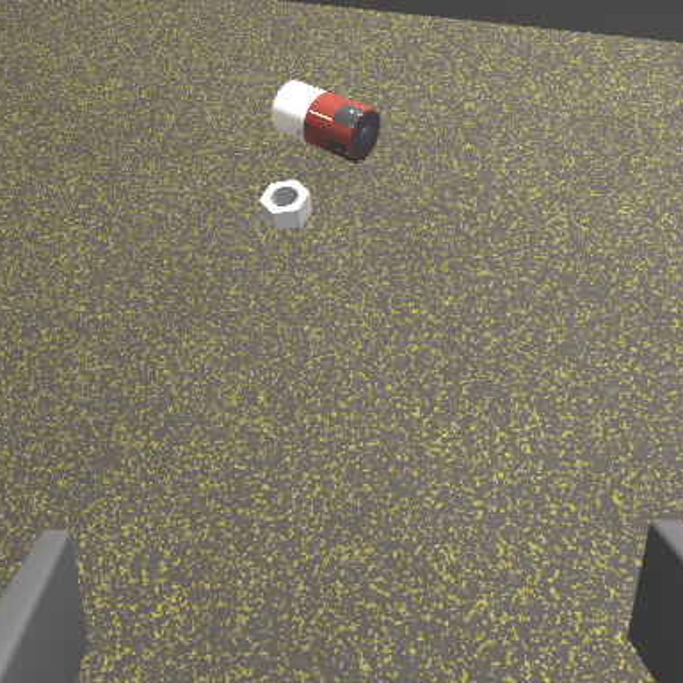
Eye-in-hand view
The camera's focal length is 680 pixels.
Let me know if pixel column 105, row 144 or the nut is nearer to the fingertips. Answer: the nut
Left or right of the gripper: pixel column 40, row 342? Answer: left
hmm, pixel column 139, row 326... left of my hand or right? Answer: left
